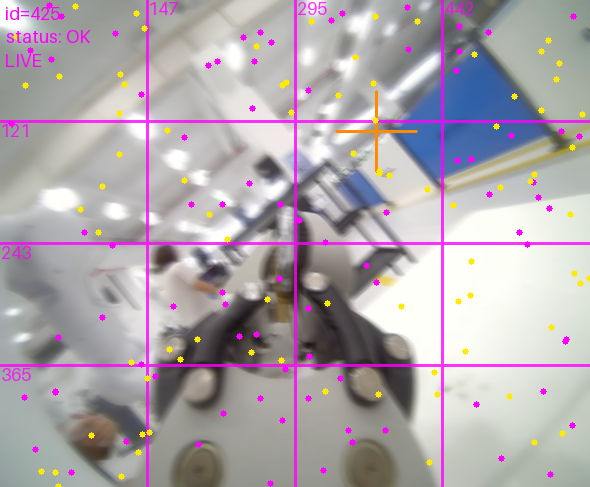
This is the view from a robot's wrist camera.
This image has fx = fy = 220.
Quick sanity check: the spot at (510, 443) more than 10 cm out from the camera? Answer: yes
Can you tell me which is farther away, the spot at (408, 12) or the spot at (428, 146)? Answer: the spot at (408, 12)
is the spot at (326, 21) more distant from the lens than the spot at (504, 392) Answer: yes
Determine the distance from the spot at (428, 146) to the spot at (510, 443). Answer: 286.9 cm
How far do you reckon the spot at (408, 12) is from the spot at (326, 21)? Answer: 220.9 cm
